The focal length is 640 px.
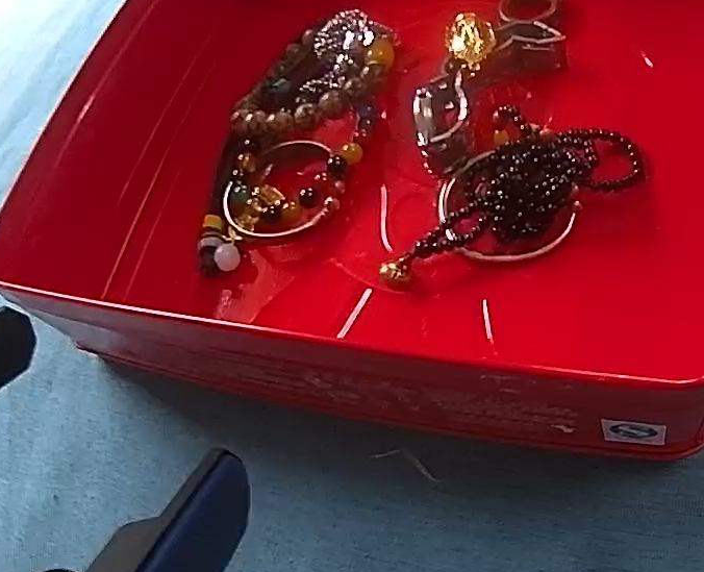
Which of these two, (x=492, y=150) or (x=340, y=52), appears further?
(x=340, y=52)

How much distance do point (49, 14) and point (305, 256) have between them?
0.419 meters

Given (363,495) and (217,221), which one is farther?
(217,221)

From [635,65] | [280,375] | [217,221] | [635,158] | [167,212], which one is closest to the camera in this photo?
[280,375]

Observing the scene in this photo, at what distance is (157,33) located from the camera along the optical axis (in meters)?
0.282

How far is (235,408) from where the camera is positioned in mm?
220

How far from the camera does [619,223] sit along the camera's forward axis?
191 mm

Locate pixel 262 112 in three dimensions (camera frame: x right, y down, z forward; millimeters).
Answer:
(-38, -69, 252)

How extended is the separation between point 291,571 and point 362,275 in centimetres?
10.2

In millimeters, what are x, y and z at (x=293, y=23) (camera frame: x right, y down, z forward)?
(-35, -133, 311)

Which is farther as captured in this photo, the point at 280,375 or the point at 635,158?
the point at 635,158

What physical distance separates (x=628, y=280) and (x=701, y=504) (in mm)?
72

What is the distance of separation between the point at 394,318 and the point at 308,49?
145 millimetres

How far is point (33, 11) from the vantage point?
0.505 m

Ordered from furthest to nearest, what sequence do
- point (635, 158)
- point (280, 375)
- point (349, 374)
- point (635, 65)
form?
point (635, 65) > point (635, 158) > point (280, 375) > point (349, 374)

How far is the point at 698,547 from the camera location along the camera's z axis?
0.141 meters

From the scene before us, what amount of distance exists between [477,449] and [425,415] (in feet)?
0.077

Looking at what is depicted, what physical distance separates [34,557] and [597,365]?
0.234m

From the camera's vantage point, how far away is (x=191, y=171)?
28.6cm

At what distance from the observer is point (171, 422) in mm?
229

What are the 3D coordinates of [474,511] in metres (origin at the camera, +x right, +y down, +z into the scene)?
(0.033, 0.064, 0.172)

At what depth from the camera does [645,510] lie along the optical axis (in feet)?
0.498

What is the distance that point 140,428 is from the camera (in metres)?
0.234
